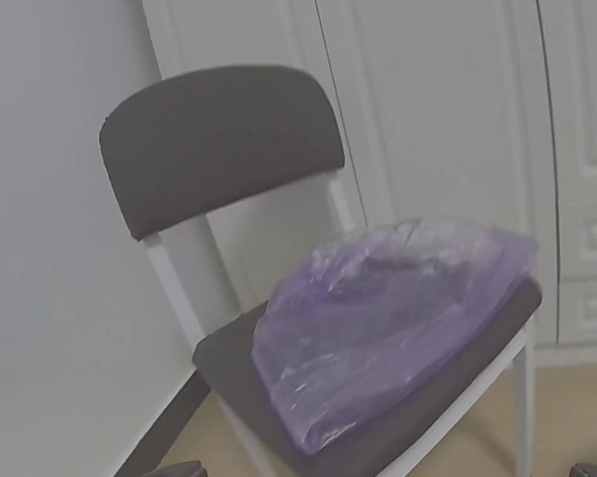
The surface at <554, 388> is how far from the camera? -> Approx. 29.8 inches.
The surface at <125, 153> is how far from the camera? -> Approx. 20.9 inches.
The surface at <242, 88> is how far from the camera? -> Approx. 24.2 inches.
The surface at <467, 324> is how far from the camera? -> Approx. 15.0 inches.
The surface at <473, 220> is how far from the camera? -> Approx. 29.7 inches.
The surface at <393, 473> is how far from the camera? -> Approx. 13.3 inches.
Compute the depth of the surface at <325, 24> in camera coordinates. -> Approx. 28.4 inches.
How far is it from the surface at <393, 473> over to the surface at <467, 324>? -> Approx. 6.7 inches.
